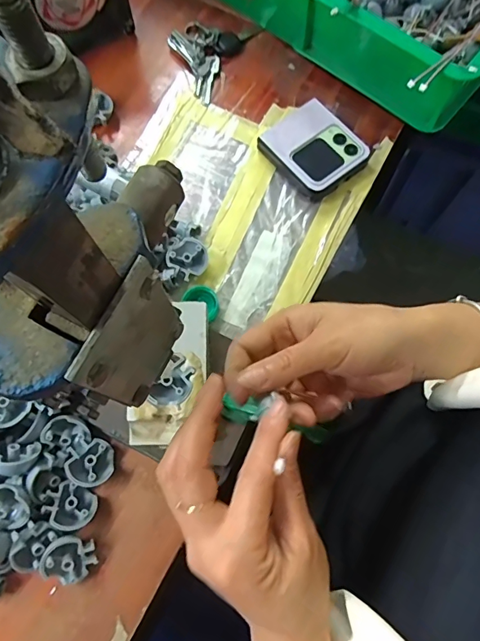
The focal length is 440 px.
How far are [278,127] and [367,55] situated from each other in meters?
0.104

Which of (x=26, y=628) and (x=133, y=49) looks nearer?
(x=26, y=628)

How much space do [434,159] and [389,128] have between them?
0.566 m

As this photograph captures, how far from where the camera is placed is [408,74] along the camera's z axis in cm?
40.6

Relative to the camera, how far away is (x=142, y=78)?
0.491 metres

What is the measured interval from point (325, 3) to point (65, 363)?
0.423m

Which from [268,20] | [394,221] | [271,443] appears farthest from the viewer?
[394,221]

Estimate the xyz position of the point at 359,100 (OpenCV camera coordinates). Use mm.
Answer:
(126, -233, 465)

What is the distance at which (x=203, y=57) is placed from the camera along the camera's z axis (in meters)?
0.486

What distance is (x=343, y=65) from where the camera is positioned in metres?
0.449

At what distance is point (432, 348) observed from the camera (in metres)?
0.283

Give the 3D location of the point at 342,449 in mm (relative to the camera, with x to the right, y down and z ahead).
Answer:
(106, 135, 457)

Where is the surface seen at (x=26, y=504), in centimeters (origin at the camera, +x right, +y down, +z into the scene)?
(-15.7, 13.5, 32.4)

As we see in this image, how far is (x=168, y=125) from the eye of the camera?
1.526 ft

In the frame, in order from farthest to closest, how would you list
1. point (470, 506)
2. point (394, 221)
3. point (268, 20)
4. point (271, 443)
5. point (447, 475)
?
point (394, 221) → point (268, 20) → point (447, 475) → point (470, 506) → point (271, 443)

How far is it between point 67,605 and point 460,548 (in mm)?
286

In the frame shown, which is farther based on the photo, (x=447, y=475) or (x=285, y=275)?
(x=285, y=275)

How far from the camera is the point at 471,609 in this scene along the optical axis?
208mm

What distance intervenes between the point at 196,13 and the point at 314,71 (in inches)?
6.50

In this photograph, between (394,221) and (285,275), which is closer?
(285,275)

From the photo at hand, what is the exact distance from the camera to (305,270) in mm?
412

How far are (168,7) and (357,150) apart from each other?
307 mm

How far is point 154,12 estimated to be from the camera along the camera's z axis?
526 mm
